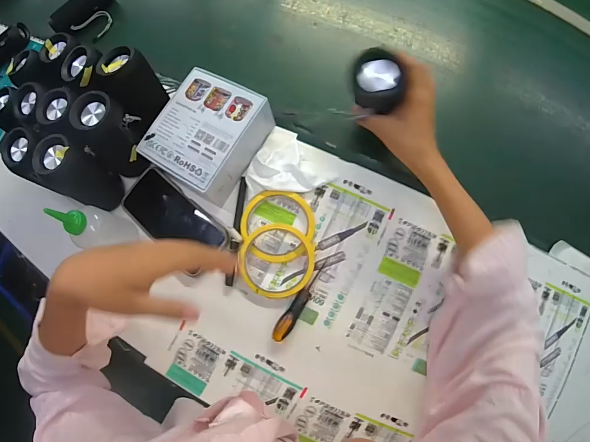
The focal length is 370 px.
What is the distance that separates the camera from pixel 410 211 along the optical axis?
0.464 meters

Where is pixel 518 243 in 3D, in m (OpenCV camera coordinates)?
(0.240, 0.030, 0.337)

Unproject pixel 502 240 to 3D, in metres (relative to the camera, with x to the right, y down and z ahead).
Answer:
(0.218, 0.026, 0.339)

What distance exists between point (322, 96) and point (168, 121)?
0.749ft

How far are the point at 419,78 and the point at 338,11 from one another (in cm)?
29.6

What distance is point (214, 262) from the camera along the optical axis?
288 mm

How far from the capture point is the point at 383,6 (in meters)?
0.564

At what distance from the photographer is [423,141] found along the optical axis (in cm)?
37.0

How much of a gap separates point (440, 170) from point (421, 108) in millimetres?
71

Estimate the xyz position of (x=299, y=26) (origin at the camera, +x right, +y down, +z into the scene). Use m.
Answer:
(0.014, -0.328, 0.557)

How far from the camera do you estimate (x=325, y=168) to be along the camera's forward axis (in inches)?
18.94

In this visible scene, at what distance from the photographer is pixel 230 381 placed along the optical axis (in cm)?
43.3

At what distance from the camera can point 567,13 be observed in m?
0.550

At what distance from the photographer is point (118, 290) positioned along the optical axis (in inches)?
9.70

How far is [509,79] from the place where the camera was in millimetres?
499

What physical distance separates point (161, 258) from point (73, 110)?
0.252 meters

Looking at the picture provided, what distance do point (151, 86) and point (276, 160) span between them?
196mm
